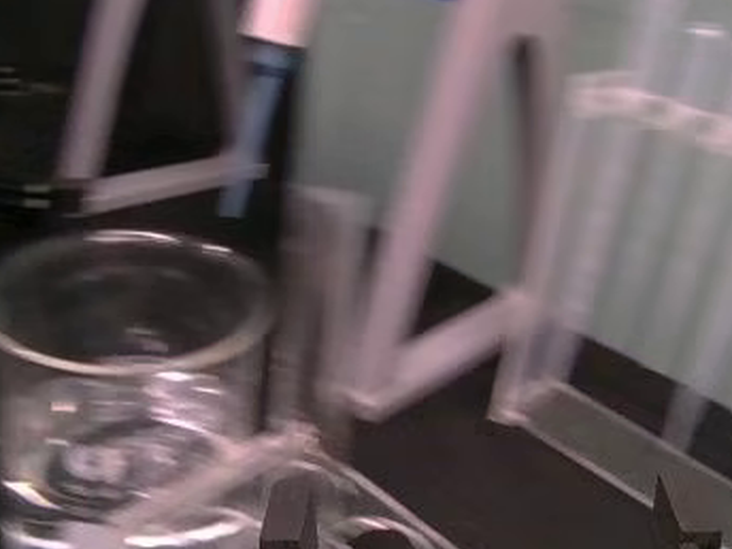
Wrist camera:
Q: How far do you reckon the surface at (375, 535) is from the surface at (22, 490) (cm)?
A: approximately 14.8 cm
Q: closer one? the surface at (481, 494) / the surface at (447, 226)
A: the surface at (481, 494)
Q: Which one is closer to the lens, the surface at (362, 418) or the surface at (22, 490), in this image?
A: the surface at (22, 490)
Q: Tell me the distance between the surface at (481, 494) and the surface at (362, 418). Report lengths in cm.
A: approximately 7.5 cm
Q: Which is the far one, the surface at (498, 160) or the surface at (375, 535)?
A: the surface at (498, 160)
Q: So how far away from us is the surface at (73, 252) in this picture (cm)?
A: approximately 31.9 cm
